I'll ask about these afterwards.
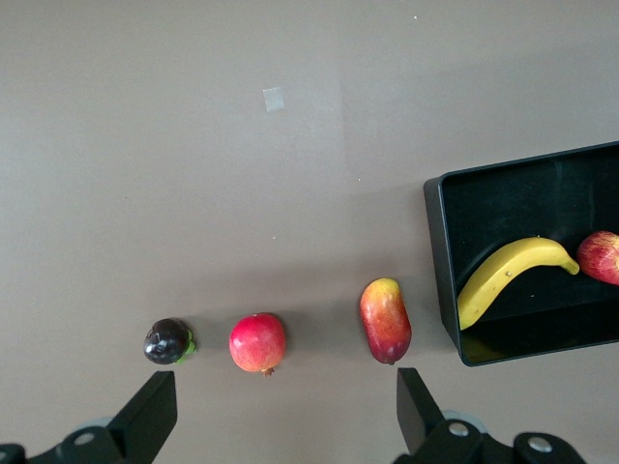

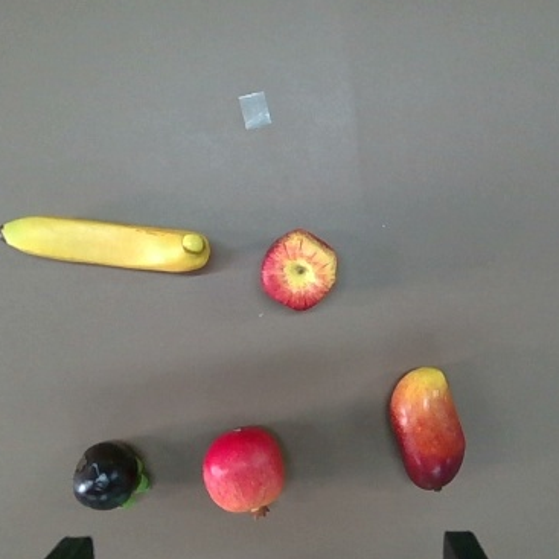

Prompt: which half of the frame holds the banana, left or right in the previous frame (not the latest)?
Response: Right

